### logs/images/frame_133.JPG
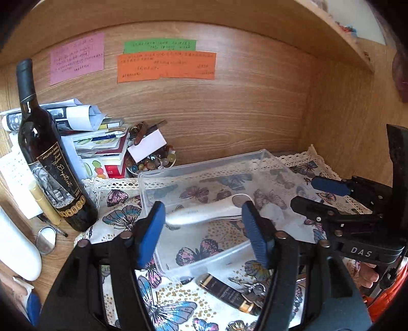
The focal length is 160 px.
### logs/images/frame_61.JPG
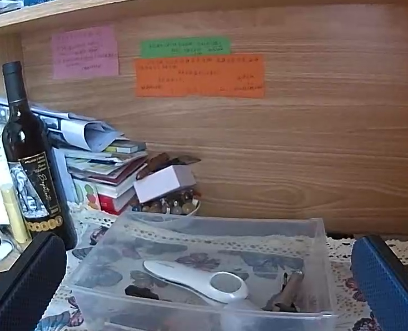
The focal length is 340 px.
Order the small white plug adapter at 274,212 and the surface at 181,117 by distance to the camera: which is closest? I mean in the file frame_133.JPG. the small white plug adapter at 274,212
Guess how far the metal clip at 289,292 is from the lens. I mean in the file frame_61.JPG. 36.9 cm
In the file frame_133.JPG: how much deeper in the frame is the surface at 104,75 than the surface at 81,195 4.0 cm
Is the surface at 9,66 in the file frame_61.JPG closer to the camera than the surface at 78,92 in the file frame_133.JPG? nope
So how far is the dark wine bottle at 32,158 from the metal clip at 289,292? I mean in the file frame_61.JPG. 36.5 cm
